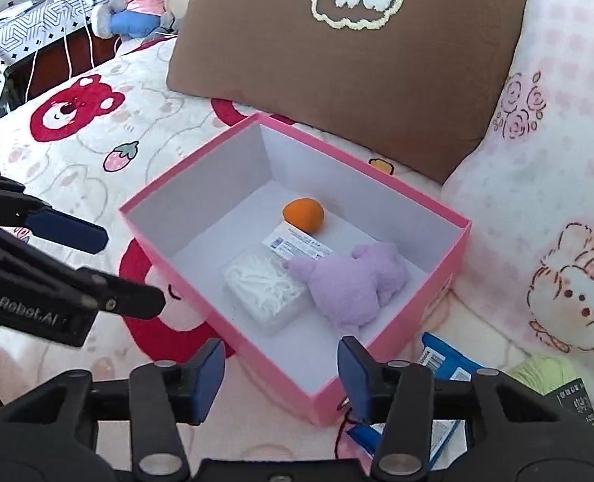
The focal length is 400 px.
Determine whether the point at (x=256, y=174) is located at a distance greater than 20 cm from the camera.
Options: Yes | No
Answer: Yes
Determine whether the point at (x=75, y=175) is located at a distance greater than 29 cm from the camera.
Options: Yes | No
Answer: Yes
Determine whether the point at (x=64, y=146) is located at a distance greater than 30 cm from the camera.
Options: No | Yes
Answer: Yes
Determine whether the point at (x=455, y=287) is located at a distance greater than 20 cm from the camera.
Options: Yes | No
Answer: Yes
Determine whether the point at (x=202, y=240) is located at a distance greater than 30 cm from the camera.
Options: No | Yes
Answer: Yes
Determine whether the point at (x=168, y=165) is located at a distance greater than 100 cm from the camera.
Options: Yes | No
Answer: No
